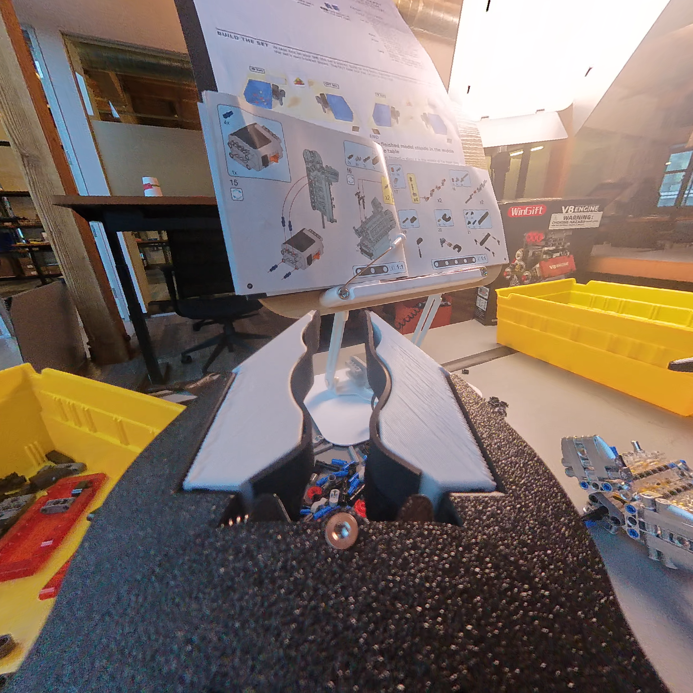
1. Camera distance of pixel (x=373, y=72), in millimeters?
Close to 320 mm.
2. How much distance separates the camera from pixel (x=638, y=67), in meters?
That's 1.893 m.
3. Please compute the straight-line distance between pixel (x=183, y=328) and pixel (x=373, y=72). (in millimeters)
Just about 3026 mm.
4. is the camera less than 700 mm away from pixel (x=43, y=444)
Yes
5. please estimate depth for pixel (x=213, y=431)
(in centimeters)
Around 7.5 cm.
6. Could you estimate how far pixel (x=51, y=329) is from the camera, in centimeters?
Approximately 174.1 cm.
